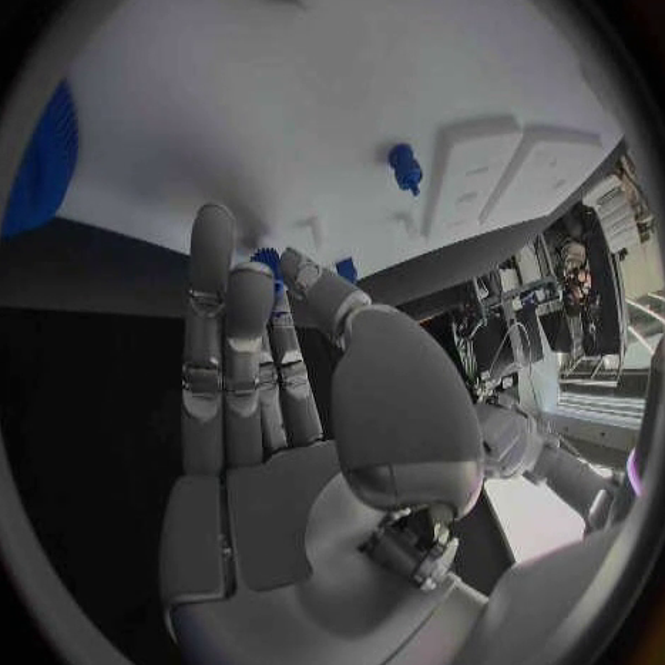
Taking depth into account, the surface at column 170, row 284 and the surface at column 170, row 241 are 6.4 cm apart.
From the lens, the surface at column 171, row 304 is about 15.8 cm away.
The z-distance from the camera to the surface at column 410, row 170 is 7.6 cm.
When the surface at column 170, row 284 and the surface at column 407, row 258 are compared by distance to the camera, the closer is the surface at column 170, row 284.
